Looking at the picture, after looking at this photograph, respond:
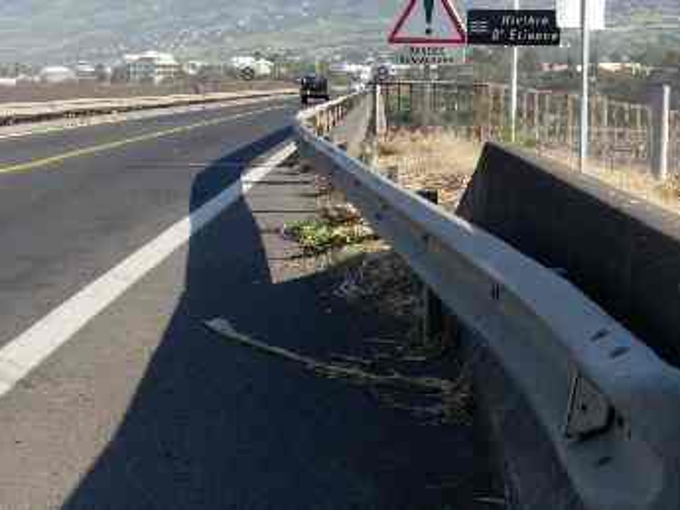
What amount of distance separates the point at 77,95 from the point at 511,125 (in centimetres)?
4080

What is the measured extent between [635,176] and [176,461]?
13946 millimetres

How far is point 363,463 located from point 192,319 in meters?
3.31

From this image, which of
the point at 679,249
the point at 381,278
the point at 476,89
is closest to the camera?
the point at 679,249

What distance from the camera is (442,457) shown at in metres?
5.85

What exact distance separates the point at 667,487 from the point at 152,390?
13.0ft

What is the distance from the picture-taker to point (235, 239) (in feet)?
42.8

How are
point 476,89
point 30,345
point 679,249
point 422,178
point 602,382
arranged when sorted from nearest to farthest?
point 602,382 → point 679,249 → point 30,345 → point 422,178 → point 476,89

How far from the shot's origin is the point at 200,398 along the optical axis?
6.77m

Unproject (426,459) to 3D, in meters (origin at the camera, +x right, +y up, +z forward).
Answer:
(0.29, -0.68, 5.80)

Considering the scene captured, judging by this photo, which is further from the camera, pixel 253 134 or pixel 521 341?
pixel 253 134

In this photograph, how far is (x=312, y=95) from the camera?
66.1m

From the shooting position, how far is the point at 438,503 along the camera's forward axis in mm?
5241

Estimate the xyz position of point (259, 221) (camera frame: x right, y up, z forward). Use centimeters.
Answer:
(-67, 28, 1455)

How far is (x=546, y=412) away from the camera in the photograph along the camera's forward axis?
171 inches

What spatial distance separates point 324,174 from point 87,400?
22.9ft

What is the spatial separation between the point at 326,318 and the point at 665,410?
5.77 meters

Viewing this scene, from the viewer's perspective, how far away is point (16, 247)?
12334 millimetres

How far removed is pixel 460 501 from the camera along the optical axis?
5.27m

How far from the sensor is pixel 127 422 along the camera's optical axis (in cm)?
635

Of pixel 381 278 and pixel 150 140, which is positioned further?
pixel 150 140

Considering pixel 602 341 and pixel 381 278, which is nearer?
pixel 602 341

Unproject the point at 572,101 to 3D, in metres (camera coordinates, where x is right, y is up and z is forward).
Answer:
(3.15, 2.08, 23.72)
